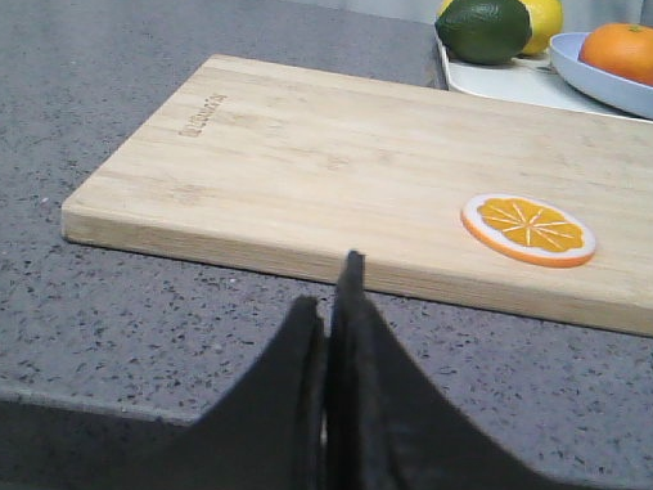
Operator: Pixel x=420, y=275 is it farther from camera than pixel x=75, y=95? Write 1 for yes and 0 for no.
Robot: 0
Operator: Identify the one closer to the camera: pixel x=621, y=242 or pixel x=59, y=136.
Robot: pixel x=621, y=242
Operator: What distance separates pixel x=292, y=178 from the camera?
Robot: about 29.9 cm
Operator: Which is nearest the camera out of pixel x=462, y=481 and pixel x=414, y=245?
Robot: pixel x=462, y=481
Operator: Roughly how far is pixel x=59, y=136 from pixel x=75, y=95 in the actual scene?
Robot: about 6.5 cm
